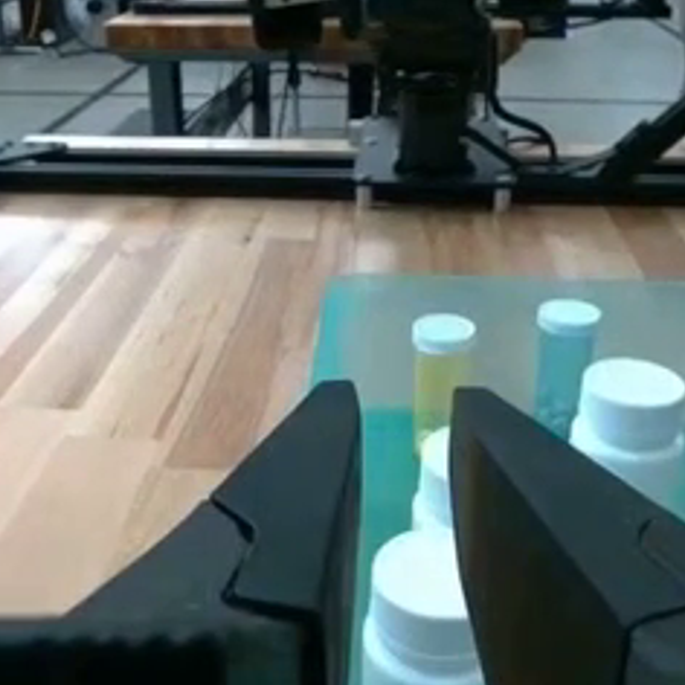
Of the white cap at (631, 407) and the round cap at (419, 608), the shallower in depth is the round cap.
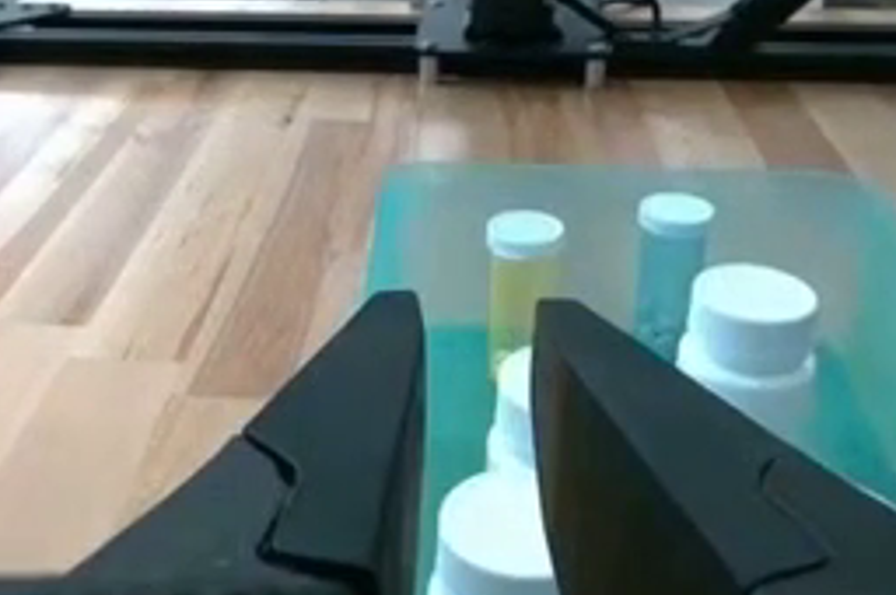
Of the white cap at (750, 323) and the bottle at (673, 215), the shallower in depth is the white cap.
